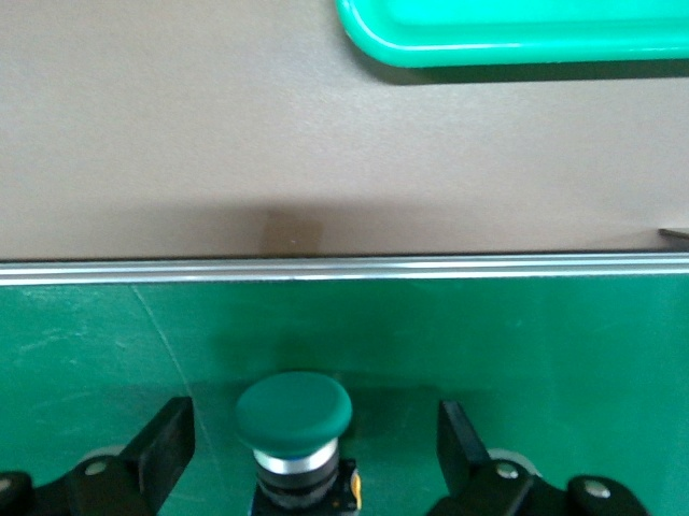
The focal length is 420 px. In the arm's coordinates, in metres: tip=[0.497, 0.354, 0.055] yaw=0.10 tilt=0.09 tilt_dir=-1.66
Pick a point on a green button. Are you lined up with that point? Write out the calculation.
Green button: pixel (293, 413)
Where the gripper would land: (319, 411)
Offset right in the picture ~ -0.007 m
Offset up in the picture ~ 0.014 m
Picture right, in the arm's axes = (cos(yaw), sin(yaw)) = (cos(0.10), sin(0.10)) = (0.995, 0.100)
Picture up, in the arm's axes = (-sin(yaw), cos(yaw)) = (-0.100, 0.995)
Move = offset right * picture right + offset up * picture up = -0.007 * (0.995, 0.100) + 0.014 * (-0.100, 0.995) = (-0.008, 0.013) m
New position = tip + move = (0.497, 0.354) + (-0.008, 0.013) = (0.489, 0.367) m
Length of the move = sqrt((-0.008)**2 + 0.013**2) = 0.015 m
Lined up (within 0.02 m)? 0.015 < 0.02, so yes
